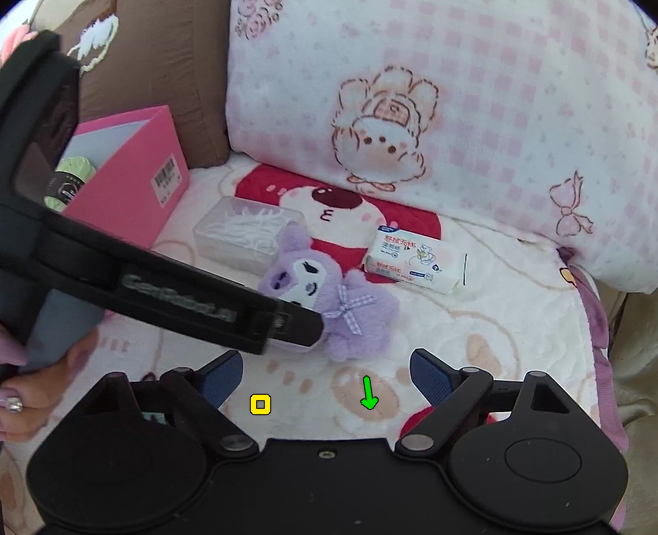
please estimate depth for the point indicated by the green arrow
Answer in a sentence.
The camera depth at the point indicated by the green arrow is 19.4 cm.

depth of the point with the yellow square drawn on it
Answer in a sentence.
The point with the yellow square drawn on it has a depth from the camera of 19.4 cm.

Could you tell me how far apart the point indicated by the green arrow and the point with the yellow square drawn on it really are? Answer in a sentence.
The vector from the point indicated by the green arrow to the point with the yellow square drawn on it has a length of 7.4 cm.

